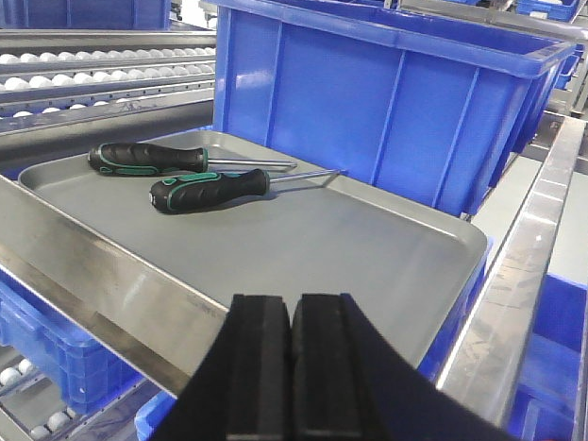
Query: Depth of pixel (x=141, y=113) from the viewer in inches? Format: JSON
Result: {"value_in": 23.3}
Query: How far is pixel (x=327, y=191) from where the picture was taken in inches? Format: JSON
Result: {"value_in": 19.1}
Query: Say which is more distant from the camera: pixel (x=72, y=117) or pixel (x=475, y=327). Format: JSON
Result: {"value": "pixel (x=72, y=117)"}
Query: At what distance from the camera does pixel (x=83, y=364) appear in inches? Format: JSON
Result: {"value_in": 28.9}
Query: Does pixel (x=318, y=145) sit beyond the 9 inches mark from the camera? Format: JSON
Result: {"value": true}
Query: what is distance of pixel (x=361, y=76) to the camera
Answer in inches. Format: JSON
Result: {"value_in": 17.6}
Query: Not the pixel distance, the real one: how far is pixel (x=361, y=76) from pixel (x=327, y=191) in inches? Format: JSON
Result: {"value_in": 4.7}
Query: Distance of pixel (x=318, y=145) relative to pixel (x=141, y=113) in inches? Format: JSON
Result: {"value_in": 9.6}
